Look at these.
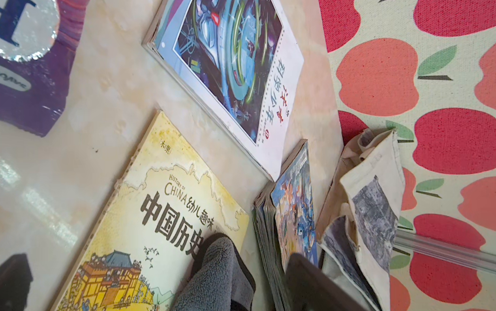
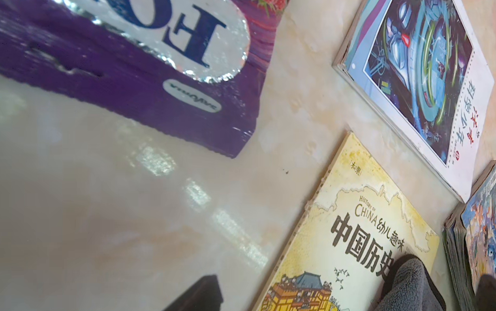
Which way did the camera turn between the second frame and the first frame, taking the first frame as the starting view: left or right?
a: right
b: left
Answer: b
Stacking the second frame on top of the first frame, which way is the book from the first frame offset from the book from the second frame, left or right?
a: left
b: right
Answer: a
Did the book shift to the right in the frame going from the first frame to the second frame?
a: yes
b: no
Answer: a
